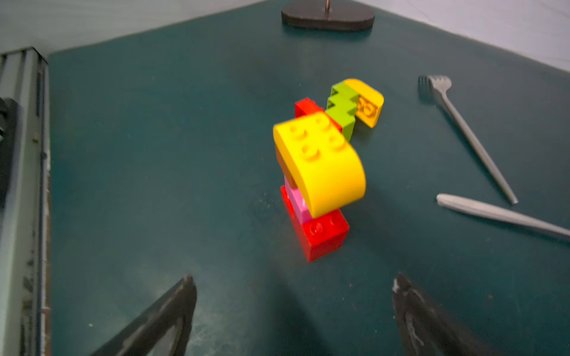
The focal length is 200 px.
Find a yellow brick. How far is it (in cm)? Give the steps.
Location: (321, 160)
Edges: (301, 118), (344, 205)
Size in the image = sqrt((344 - 301)^2 + (205 - 118)^2) = 97 px
Real size ≈ 5.8 cm
Depth = focal length * real size / size in the image = 200 * 5.8 / 97 = 12.0 cm
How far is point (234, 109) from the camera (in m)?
0.294
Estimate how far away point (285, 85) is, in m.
0.332
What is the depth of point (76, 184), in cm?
21.5
